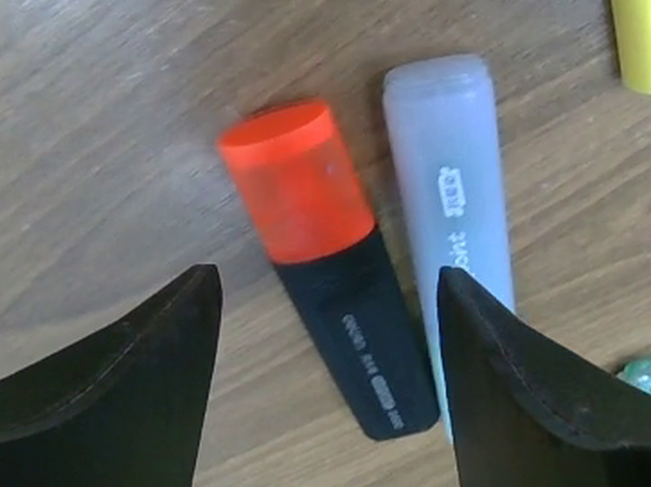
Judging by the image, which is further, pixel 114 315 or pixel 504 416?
pixel 114 315

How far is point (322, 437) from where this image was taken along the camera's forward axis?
22.3 centimetres

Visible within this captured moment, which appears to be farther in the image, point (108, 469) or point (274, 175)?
point (274, 175)

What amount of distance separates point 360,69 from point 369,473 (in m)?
0.139

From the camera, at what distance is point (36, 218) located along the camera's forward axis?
0.580 feet

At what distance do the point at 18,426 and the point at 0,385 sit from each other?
21mm

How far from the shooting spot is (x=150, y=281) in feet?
0.617

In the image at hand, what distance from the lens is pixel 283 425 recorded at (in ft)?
0.721

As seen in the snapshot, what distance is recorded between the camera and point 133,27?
14.9cm

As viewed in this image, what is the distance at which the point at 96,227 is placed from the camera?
0.585ft

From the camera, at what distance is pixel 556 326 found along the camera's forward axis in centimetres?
19.7

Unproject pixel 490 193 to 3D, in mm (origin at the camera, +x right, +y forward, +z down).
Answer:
(37, 157, -11)

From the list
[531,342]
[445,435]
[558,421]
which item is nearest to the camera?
[558,421]

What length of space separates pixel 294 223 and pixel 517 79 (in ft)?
0.195

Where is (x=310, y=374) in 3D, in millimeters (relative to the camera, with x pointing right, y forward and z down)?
(-4, 208, 38)

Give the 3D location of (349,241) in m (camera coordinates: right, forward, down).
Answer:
(0.006, 0.162, -0.001)

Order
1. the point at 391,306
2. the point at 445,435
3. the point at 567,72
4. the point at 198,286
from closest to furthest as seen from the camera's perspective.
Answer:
the point at 198,286 < the point at 567,72 < the point at 391,306 < the point at 445,435

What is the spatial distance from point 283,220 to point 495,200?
4.8 centimetres

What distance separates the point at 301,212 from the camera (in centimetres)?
15.6

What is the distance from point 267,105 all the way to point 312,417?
0.104 m

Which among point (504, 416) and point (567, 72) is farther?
point (567, 72)

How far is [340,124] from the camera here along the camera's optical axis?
0.529ft

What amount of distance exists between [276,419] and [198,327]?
0.097m
